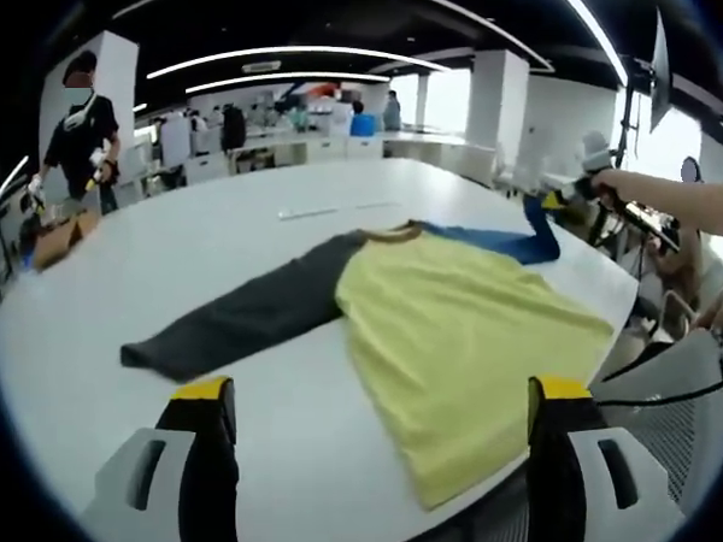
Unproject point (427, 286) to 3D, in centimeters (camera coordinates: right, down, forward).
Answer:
(8.9, 2.0, 33.9)

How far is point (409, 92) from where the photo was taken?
17.094ft

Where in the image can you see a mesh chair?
(677, 432)

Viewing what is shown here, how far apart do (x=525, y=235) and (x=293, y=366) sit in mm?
558

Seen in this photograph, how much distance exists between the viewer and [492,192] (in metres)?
0.81

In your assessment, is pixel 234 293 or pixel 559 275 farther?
pixel 559 275

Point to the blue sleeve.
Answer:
(513, 242)

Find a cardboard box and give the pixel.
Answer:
(59,236)

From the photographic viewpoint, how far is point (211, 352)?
235 mm

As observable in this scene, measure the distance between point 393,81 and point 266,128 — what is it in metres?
3.57

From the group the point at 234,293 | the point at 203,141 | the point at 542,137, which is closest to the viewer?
the point at 234,293

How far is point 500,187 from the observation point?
3.00 m

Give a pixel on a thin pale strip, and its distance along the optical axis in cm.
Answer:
[327, 210], 57.3 cm

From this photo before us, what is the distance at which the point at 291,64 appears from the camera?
451.8cm

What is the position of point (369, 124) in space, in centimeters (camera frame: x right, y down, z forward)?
(5.9, -152.6, 236.2)

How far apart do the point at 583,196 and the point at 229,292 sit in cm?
58.8

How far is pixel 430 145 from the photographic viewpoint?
2.81 meters

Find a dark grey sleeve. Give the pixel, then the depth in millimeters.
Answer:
[236,320], 273 millimeters

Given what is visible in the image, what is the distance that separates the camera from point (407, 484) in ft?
0.46

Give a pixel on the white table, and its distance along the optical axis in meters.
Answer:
[200, 229], 0.500 meters

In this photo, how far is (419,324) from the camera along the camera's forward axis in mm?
281

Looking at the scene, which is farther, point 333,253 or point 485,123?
point 485,123

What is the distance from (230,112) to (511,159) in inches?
172.72
